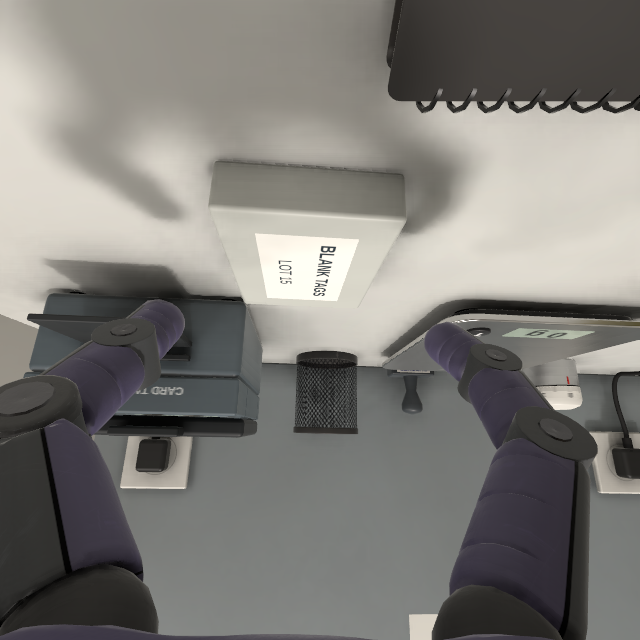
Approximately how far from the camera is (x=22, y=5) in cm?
8.1

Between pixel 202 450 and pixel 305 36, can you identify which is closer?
pixel 305 36

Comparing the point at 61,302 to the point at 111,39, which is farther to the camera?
the point at 61,302

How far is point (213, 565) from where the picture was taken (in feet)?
1.460

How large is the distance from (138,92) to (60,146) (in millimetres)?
43

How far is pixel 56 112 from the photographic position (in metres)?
0.108

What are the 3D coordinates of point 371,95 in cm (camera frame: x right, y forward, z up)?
(1.5, 10.1, 6.4)

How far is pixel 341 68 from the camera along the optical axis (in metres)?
0.093

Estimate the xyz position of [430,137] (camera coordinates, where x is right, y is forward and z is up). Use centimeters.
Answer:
(3.6, 11.5, 5.9)

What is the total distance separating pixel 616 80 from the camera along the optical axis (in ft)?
0.270

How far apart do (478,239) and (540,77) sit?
0.322 ft

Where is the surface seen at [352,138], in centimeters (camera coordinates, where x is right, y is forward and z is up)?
(1.1, 11.6, 6.0)

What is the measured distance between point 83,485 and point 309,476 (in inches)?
18.21

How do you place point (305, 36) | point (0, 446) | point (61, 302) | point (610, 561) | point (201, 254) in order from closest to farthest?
point (0, 446) → point (305, 36) → point (201, 254) → point (61, 302) → point (610, 561)

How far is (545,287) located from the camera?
0.231m

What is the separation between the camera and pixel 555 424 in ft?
0.281

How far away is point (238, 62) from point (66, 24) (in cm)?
4.0

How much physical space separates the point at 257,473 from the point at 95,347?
43.2cm

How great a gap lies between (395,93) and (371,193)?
0.041 meters

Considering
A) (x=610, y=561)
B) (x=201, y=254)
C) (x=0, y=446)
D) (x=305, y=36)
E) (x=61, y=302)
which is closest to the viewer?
(x=0, y=446)

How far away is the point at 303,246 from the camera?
0.142 m

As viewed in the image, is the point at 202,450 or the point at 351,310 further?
the point at 202,450

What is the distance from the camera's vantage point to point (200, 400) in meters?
0.234
